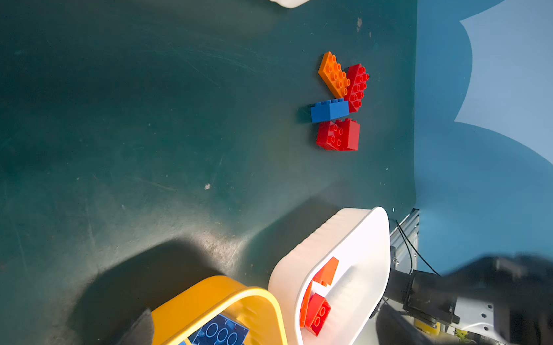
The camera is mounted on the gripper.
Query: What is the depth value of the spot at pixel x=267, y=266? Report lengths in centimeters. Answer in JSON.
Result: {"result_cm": 28.3}
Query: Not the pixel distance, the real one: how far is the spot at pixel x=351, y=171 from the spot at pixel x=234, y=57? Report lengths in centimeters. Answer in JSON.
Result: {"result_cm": 28.0}
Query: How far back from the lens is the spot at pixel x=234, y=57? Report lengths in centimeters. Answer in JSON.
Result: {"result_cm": 23.2}
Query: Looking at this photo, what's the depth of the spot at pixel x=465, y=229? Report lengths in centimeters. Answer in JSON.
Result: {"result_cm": 64.1}
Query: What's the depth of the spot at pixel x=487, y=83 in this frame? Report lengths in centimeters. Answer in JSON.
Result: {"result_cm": 54.2}
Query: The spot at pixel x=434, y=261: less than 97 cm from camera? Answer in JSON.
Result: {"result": true}
